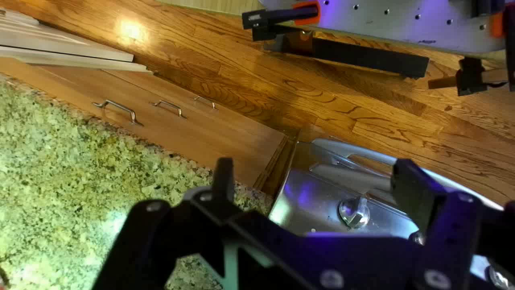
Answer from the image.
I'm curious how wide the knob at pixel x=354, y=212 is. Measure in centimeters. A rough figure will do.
5 cm.
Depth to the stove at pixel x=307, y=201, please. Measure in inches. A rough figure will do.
20 in.
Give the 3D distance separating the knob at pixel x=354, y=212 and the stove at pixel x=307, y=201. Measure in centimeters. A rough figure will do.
8 cm.
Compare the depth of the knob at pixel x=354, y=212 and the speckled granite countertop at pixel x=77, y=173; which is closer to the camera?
The knob.
